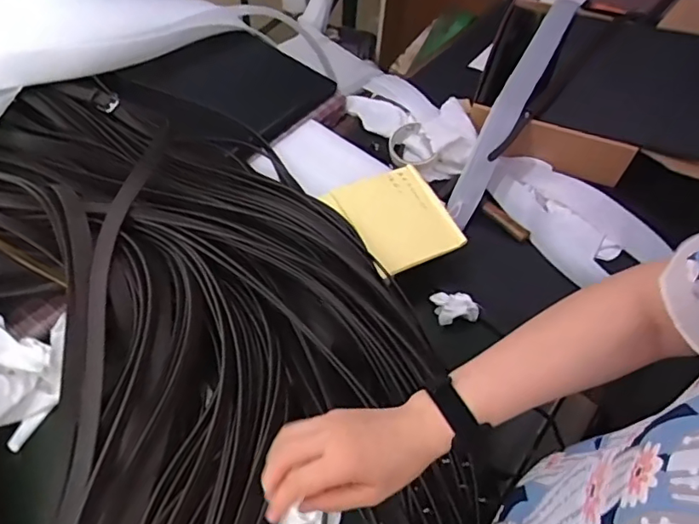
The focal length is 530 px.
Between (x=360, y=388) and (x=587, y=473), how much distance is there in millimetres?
261

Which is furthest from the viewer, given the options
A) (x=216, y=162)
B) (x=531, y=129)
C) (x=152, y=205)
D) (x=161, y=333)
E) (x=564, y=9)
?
(x=564, y=9)

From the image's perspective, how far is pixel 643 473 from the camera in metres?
0.27

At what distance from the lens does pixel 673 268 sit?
0.38 meters

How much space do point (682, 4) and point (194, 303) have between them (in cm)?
95.2

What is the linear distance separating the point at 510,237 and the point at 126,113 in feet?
1.98

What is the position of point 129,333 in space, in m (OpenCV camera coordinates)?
(-0.239, 0.077, 0.581)

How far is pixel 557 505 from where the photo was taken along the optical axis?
36.4 centimetres

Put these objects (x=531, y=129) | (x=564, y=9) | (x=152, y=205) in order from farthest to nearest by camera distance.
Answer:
(x=564, y=9)
(x=531, y=129)
(x=152, y=205)

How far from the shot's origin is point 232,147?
73.9 centimetres

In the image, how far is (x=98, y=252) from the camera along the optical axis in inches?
22.92

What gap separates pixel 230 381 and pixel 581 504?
1.172ft

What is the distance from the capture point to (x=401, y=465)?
411 millimetres

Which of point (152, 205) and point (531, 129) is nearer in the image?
point (152, 205)

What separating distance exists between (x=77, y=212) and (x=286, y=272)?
241 millimetres

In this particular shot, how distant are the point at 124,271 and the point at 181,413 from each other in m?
0.17

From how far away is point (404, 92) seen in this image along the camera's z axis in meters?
0.93

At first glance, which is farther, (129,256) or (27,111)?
(27,111)

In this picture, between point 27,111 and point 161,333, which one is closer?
point 161,333

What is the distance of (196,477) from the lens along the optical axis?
1.717 feet

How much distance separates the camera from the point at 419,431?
0.42 meters

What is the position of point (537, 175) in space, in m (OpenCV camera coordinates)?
(0.292, -0.134, 0.829)

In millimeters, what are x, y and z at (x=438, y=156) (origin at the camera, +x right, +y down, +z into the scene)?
(142, -167, 847)
